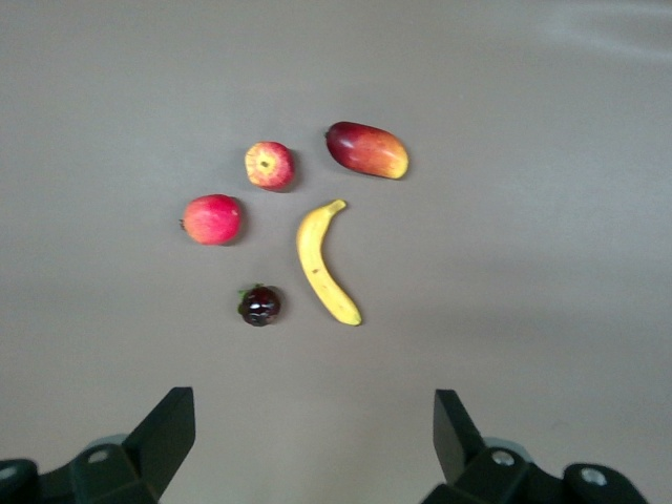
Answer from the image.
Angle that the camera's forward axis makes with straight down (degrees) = 7
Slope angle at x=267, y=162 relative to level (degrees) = 4
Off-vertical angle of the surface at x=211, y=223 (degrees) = 73
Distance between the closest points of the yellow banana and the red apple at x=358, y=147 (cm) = 4.7
